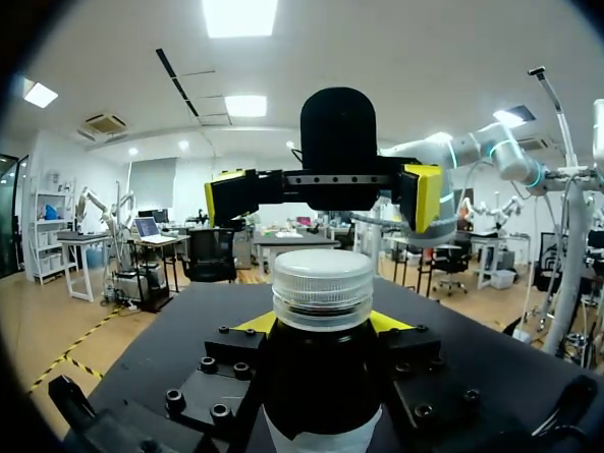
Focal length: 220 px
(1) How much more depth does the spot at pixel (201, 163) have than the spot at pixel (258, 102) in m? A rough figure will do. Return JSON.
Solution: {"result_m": 1.9}
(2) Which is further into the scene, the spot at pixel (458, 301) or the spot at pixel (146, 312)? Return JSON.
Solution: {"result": "spot at pixel (458, 301)"}
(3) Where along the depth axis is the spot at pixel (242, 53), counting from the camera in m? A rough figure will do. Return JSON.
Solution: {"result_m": 1.4}
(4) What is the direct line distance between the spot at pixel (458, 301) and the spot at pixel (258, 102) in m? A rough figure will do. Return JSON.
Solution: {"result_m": 3.7}
